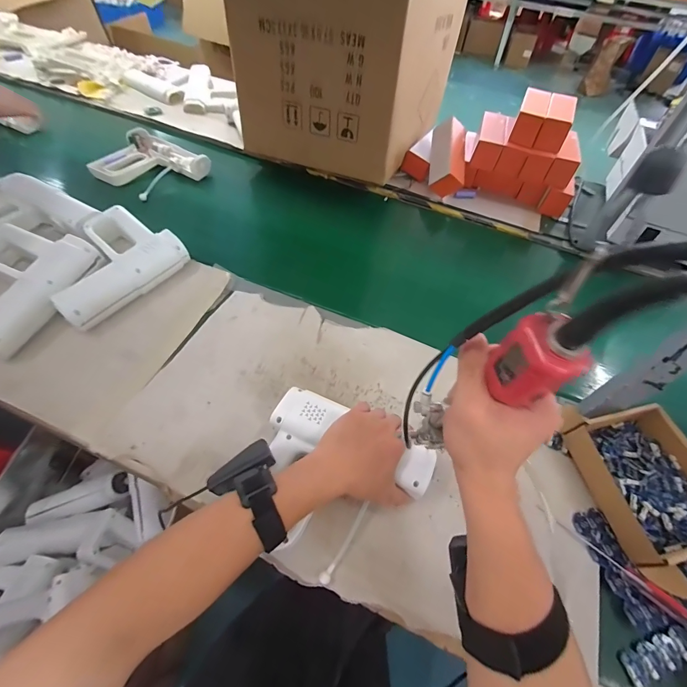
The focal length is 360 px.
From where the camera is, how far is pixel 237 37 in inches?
26.94

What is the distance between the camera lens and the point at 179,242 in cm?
63.1

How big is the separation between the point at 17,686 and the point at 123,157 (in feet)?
3.070

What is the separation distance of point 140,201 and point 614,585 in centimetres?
104.6

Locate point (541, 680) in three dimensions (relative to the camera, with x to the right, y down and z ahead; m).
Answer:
(0.138, 0.234, 0.258)

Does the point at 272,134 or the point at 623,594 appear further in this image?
the point at 272,134

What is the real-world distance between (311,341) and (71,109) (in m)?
1.232

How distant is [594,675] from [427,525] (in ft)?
0.674

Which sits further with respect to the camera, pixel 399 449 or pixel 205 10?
pixel 205 10

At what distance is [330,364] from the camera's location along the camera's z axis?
22.15 inches

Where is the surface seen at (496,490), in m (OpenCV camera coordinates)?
(0.109, 0.104, 0.256)

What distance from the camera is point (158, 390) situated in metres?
0.540

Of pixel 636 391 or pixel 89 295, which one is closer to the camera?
pixel 636 391

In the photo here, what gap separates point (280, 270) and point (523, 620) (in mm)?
718

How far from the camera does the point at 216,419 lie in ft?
1.689

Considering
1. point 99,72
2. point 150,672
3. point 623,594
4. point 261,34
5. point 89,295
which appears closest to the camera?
point 623,594

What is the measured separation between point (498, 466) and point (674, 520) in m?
0.367

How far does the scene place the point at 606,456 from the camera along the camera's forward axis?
0.472m

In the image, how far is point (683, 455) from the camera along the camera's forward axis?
18.48 inches

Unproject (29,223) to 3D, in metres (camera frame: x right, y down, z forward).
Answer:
(-0.596, -0.230, 0.684)

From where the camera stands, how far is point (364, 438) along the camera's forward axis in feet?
1.362

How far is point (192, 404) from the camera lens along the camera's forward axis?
52.6cm

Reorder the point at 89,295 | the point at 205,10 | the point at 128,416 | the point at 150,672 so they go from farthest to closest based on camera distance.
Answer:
the point at 205,10 > the point at 150,672 > the point at 89,295 > the point at 128,416
